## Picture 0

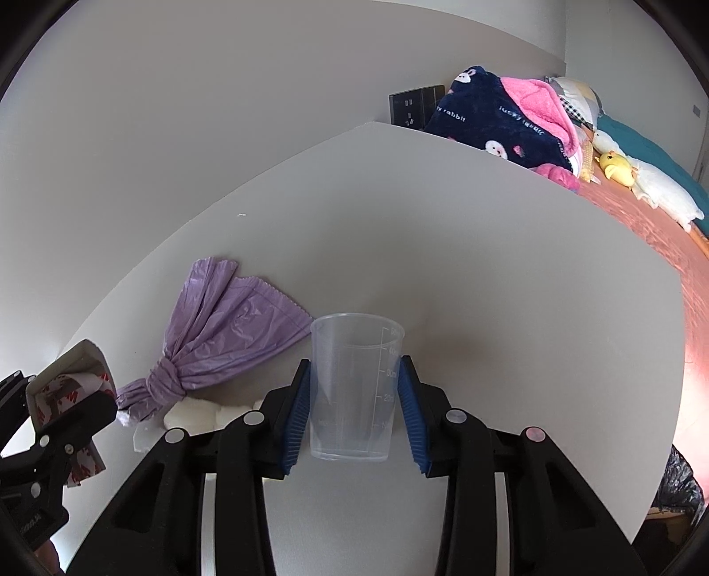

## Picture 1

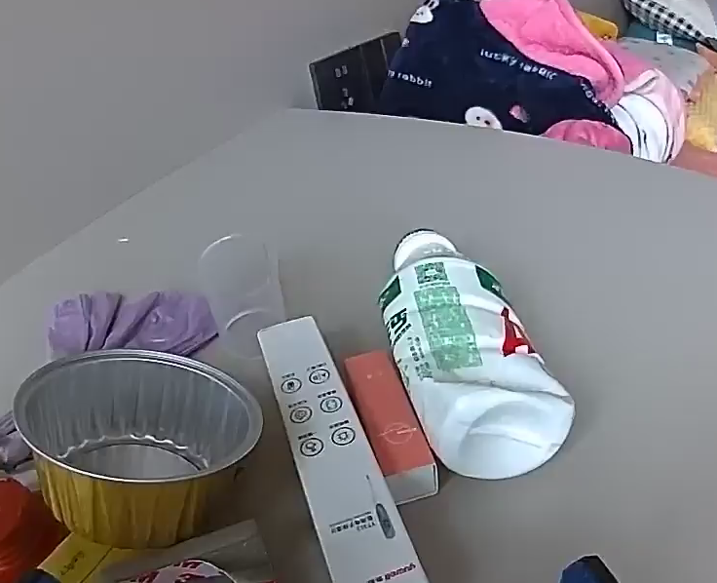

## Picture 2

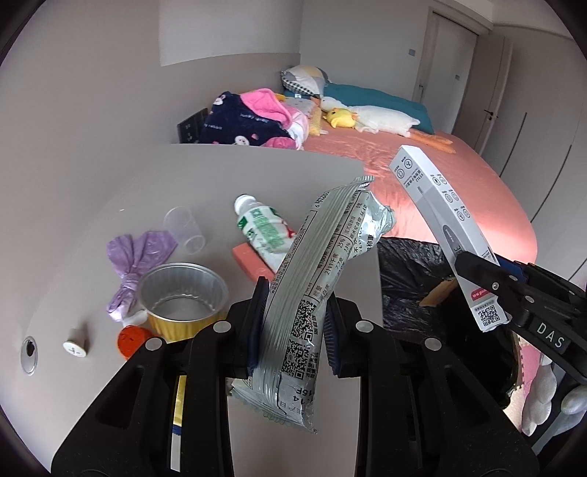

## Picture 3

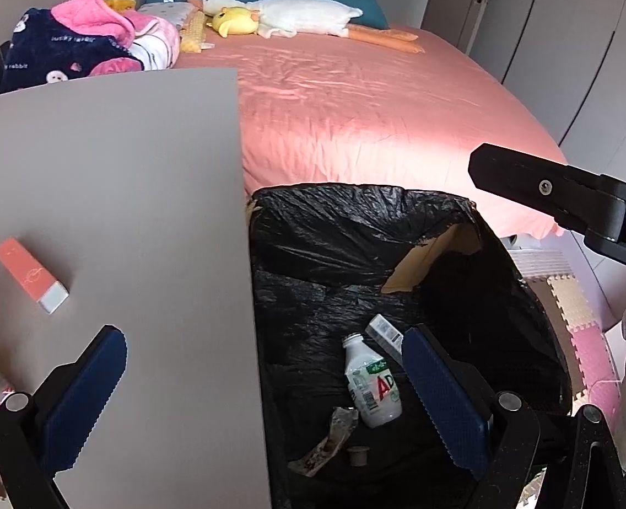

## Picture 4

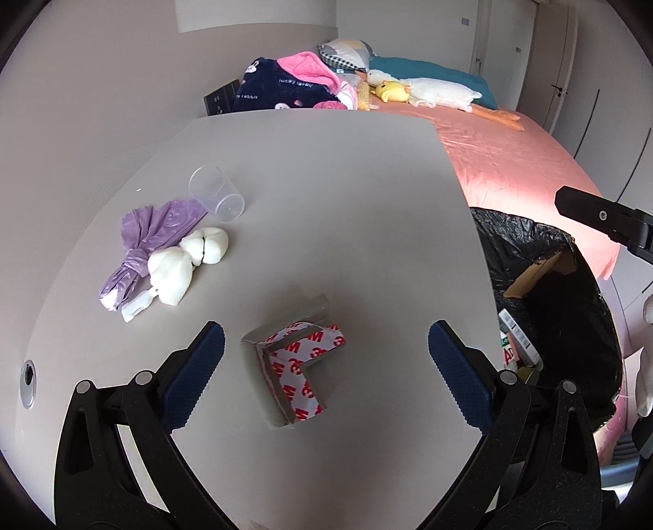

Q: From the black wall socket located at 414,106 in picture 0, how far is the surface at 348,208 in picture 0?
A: About 33.7cm.
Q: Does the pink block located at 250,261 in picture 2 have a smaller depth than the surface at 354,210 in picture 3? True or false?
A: True.
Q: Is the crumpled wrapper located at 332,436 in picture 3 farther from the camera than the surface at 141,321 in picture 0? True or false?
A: True.
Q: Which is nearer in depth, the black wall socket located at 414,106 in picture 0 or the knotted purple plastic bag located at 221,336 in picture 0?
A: The knotted purple plastic bag.
